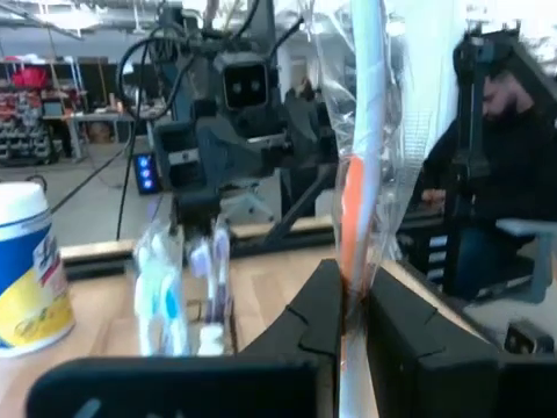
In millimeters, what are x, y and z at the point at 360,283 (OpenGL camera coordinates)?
(20, -18, -90)

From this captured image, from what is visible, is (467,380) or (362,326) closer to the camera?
(467,380)

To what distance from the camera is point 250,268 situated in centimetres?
58.3

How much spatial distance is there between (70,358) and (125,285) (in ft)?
0.46

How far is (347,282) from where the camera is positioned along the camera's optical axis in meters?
0.09

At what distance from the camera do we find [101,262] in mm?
624

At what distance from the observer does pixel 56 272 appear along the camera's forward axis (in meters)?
0.45

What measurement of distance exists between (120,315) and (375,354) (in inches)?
19.15

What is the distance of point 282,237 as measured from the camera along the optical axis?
0.66 m

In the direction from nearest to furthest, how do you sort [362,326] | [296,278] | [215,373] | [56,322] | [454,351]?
[215,373]
[454,351]
[362,326]
[56,322]
[296,278]

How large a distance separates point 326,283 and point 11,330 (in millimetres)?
466

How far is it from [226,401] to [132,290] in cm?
55.6

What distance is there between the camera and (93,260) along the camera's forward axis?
2.076 ft

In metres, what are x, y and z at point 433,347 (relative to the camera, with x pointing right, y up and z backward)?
(0.025, -0.022, -0.058)

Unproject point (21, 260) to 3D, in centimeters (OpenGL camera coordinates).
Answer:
(-26.4, -5.4, -41.2)

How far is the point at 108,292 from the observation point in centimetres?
54.8

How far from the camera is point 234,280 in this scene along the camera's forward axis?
555 millimetres

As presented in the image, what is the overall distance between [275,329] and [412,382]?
0.03 meters

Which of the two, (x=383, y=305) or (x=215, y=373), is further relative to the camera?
(x=383, y=305)

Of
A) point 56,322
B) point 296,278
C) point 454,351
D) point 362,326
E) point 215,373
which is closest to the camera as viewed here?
point 215,373

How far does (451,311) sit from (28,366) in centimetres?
49.1

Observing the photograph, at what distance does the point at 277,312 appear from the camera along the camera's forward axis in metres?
0.48

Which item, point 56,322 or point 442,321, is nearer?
point 442,321
